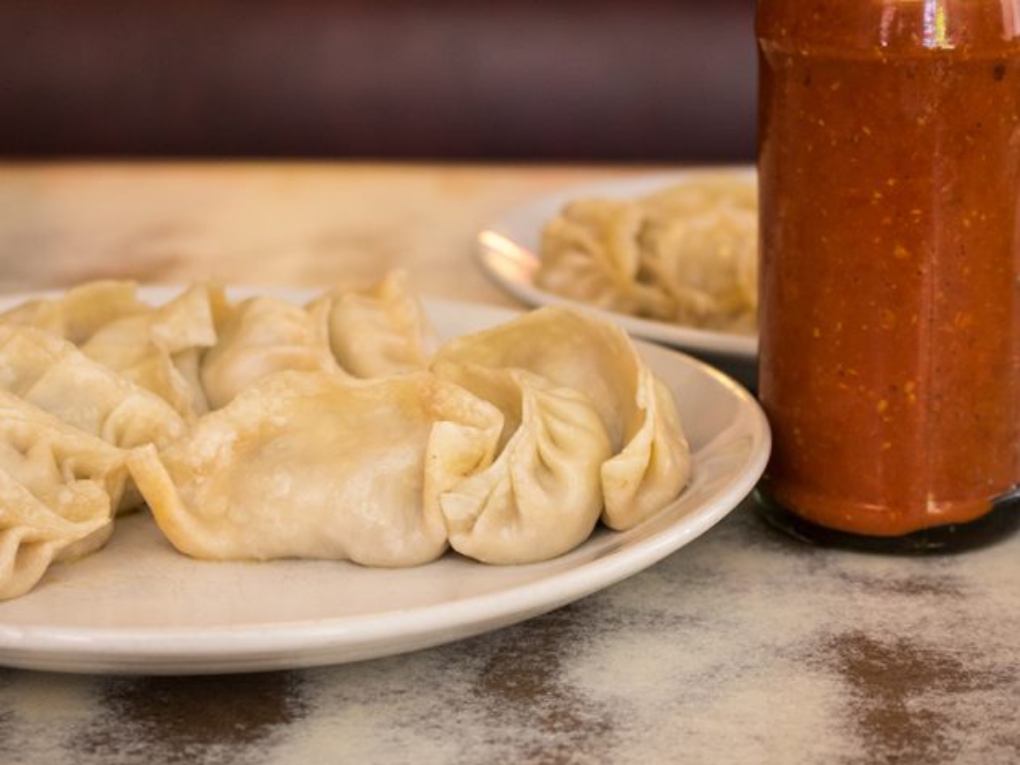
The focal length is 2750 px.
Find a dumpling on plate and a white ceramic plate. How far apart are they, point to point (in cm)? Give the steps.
Dumpling on plate: at (320, 468), depth ≈ 68.7 cm
White ceramic plate: at (525, 249), depth ≈ 93.1 cm
Difference in the image plane ≈ 9.6 cm
Depth difference = 93.1 - 68.7 = 24.4 cm
Distance = sqrt(difference in the image plane^2 + depth difference^2) = sqrt(9.6^2 + 24.4^2) = 26.2 cm
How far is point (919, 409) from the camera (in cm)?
68.7
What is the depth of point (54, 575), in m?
0.675
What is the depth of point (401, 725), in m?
0.636
